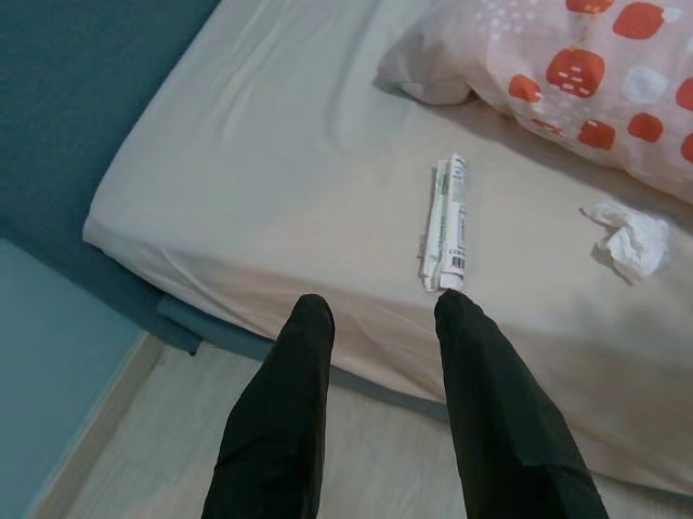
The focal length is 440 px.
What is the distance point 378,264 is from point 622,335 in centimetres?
20.6

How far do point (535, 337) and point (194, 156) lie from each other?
45.8 centimetres

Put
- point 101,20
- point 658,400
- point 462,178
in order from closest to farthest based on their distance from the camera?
point 658,400
point 462,178
point 101,20

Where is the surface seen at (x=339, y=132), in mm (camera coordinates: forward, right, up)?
(521, -13, 149)

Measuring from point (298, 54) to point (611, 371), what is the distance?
552 millimetres

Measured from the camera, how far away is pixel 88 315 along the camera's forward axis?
754 millimetres

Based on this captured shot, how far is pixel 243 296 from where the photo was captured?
50.1 centimetres

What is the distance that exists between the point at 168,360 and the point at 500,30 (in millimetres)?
842

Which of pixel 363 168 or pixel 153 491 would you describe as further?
pixel 153 491

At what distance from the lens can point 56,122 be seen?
540 millimetres

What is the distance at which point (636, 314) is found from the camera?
13.28 inches

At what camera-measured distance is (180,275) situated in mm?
532

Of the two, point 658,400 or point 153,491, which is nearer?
point 658,400

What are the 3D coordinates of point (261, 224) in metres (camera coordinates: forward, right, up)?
(0.484, -0.097, 0.038)

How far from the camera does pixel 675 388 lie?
0.32 meters

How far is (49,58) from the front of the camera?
0.52 meters

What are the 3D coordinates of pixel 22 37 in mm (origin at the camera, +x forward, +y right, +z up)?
(488, -365, 247)

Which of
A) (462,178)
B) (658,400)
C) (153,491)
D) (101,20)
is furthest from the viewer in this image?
(153,491)

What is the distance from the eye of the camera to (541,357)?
36.1cm

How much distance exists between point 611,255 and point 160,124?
0.58m

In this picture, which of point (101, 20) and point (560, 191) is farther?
point (101, 20)

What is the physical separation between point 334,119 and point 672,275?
1.244ft

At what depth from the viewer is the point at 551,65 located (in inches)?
14.28
